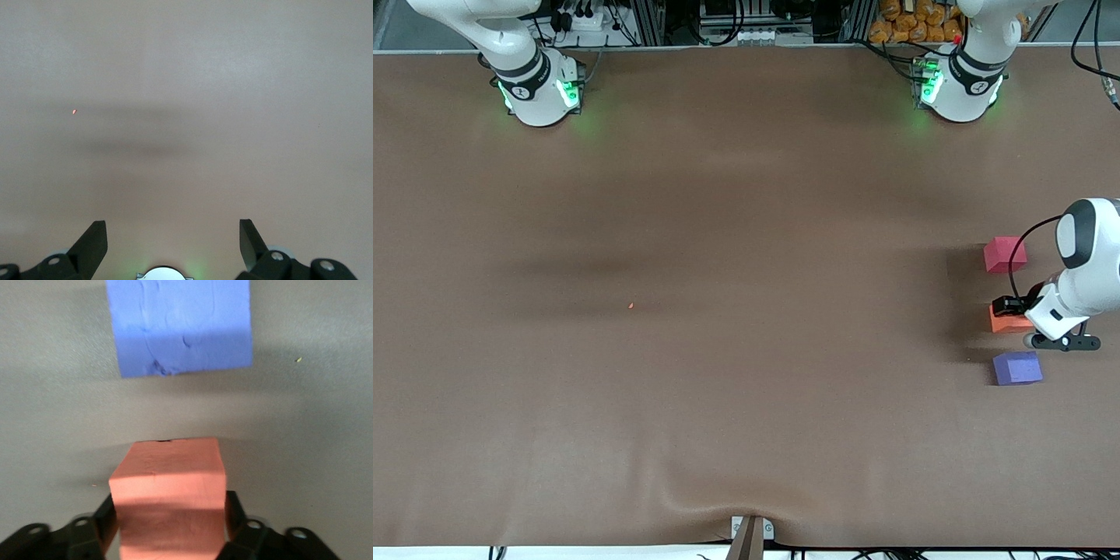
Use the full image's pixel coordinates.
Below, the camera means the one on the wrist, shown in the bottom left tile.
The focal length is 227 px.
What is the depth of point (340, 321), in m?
0.154
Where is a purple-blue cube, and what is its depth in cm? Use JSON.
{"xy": [183, 326], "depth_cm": 9.9}
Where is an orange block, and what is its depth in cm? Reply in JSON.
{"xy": [167, 478], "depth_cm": 11.8}
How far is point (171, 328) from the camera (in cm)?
9.9
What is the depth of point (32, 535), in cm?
10.1
